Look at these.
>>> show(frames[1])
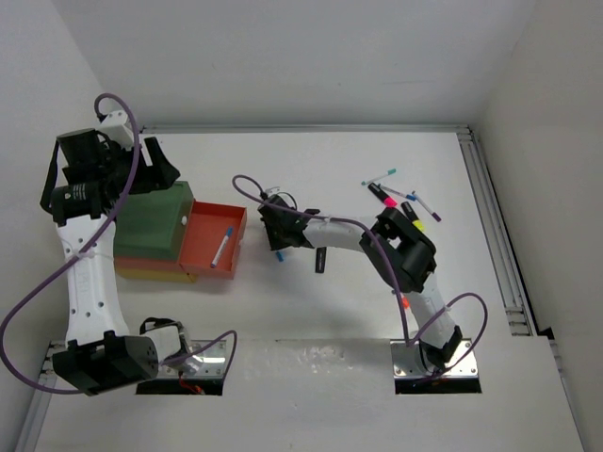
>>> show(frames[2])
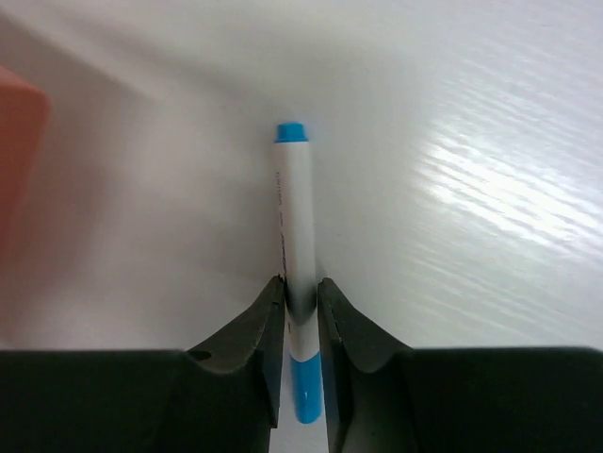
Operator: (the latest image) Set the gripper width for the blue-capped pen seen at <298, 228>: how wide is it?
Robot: 0.012 meters
